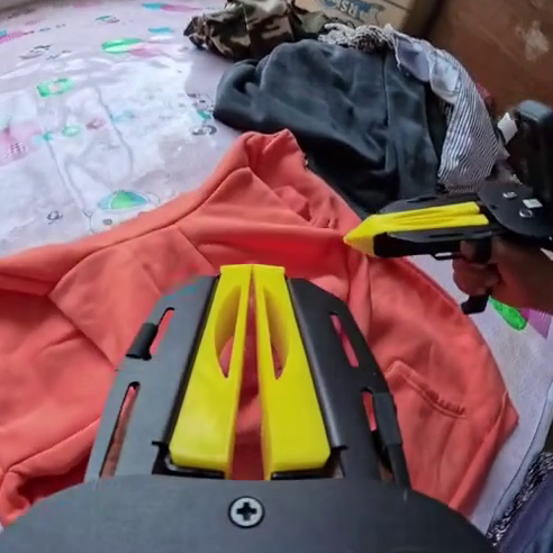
What's the camera's distance to the spot at (424, 84)? [cm] Answer: 71.0cm
Can you tell how far the spot at (423, 28) is from the camera? [cm] Answer: 101.6cm
What's the distance to the spot at (20, 278) from the camera position? [cm] Answer: 27.6cm
Which is the closer of the two, the spot at (118, 297) or the spot at (235, 178)? Answer: The spot at (118, 297)
In this picture, how far from the camera is the spot at (223, 36)? [cm] Answer: 75.4cm
Estimate the distance between the camera and the spot at (377, 193). [cm] Answer: 61.3cm
